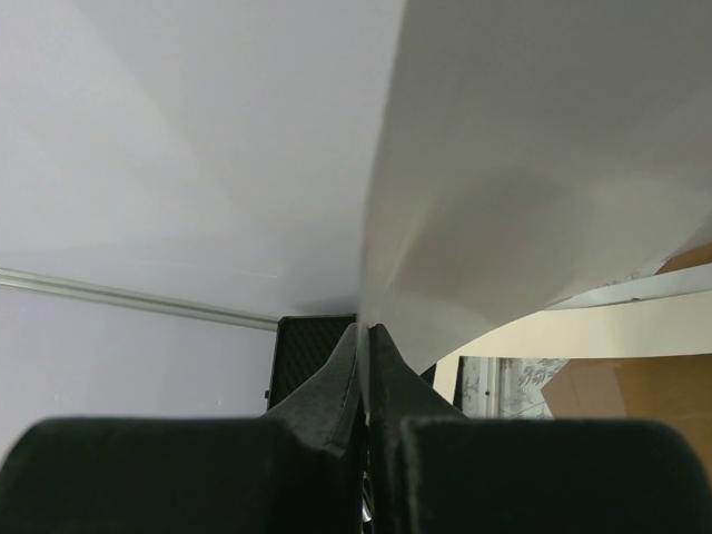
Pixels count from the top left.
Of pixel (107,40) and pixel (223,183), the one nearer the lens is pixel (107,40).
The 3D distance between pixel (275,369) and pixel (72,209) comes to 483 mm.
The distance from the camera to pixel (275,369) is 1017 mm.
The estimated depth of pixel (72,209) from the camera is 767 mm.
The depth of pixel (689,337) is 381 mm.
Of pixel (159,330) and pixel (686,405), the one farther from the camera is pixel (159,330).
